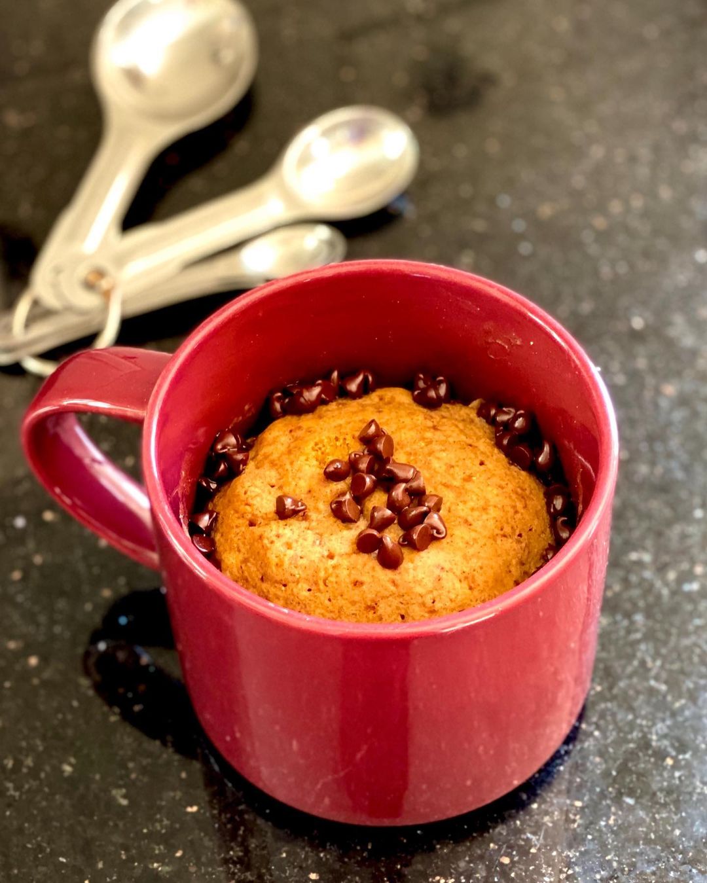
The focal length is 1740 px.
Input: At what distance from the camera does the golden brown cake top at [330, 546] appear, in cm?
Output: It's roughly 33.7 cm from the lens.
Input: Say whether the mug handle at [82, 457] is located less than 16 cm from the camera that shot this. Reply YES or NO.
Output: NO
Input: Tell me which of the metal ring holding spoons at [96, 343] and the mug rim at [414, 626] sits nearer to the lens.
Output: It looks like the mug rim is nearer.
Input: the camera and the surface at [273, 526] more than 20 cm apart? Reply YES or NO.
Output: YES
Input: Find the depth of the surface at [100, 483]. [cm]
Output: It's 37.2 cm away.
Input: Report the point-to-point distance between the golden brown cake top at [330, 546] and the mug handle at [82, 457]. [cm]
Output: Straight line: 6.4 cm.
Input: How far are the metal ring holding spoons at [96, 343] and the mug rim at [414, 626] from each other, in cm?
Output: Somewhere around 16.5 cm.
